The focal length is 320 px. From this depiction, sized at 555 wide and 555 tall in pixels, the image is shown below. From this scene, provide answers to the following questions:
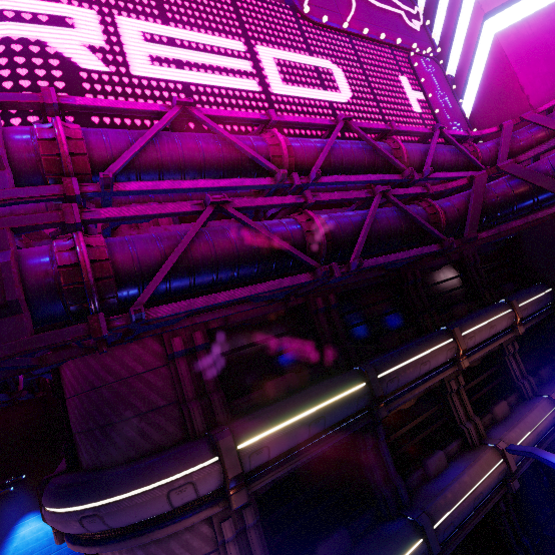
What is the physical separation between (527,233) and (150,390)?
69.1ft

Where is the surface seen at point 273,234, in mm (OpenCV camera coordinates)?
(-80, -904, 6885)

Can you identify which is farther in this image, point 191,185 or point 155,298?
point 191,185

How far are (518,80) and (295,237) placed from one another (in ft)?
61.9

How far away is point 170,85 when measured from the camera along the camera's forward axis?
9.32 metres

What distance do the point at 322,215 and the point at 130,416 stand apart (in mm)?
7240

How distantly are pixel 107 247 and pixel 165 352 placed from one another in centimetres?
396

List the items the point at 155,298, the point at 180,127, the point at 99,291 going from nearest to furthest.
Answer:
the point at 99,291 → the point at 155,298 → the point at 180,127

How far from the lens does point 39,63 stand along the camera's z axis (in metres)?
7.83

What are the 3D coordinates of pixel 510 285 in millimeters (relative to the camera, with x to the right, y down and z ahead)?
(12793, 432, 17749)

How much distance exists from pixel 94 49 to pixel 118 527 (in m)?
11.9

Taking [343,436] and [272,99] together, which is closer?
[343,436]

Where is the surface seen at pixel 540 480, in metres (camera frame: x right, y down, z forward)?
(11.98, 9.26, 14.50)

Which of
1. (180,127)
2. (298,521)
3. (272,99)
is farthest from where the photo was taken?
(272,99)

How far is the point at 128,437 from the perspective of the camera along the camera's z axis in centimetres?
812

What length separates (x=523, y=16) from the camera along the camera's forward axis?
721 inches

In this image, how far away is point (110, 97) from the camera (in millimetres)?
8322

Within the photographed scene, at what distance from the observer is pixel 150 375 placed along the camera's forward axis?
847cm

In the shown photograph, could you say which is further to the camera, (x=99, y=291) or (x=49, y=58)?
(x=49, y=58)

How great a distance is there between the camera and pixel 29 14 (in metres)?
8.10

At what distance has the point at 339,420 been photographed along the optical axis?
31.4ft

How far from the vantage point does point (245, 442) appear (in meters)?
7.94

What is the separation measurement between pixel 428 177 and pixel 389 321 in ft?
18.5
